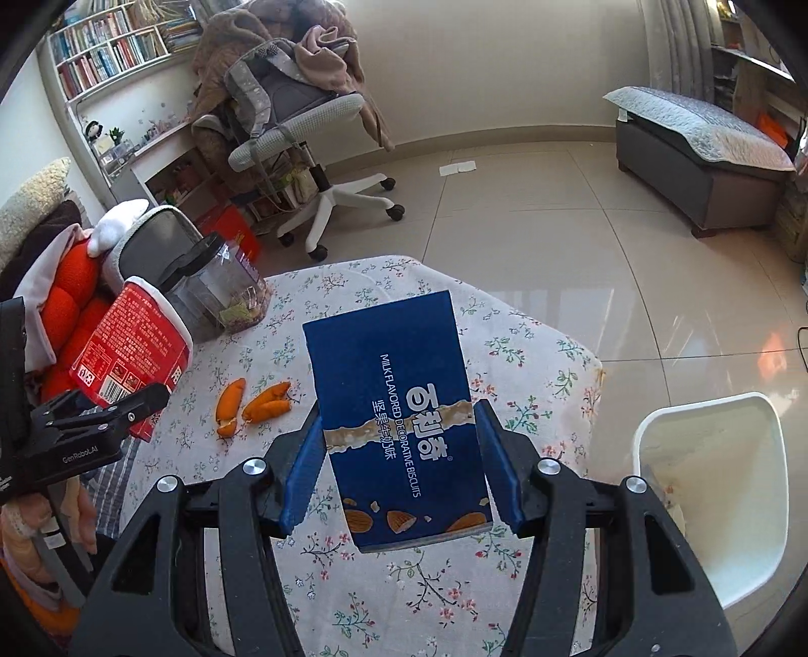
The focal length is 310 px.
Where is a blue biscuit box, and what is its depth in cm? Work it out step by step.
Location: (398, 419)
Opposite edges: (326, 440), (473, 409)
Size in pixels = sqrt((473 - 326)^2 + (440 - 409)^2) = 150 px
Physical size ≈ 5.1 cm
Distance = focal length * physical size / size in pixels = 310 * 5.1 / 150 = 10.5 cm
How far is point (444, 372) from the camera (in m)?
0.102
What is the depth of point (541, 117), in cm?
120.0
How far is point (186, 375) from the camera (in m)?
0.477
